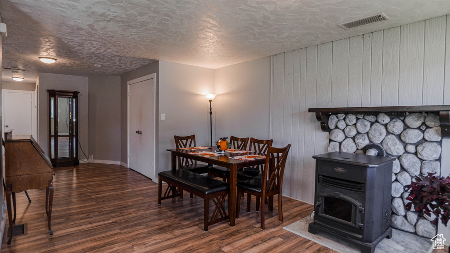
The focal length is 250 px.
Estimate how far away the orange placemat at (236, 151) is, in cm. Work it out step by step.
Endpoints: (225, 150), (251, 151)
True size ≈ 36.3 cm
Size in pixels = √((251 - 225)² + (151 - 150)²) = 26 px
Distance = focal length · true size / size in pixels = 250 · 36.3 / 26 = 349.0 cm
